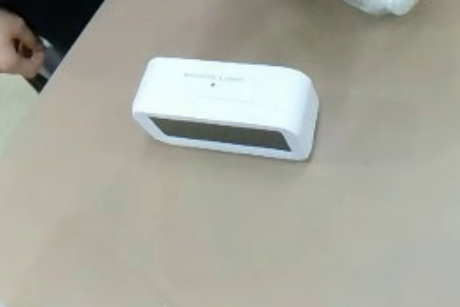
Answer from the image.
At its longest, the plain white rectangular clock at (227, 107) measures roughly 13.8 centimeters.
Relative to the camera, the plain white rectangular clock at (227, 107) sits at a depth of 44.9 centimeters.
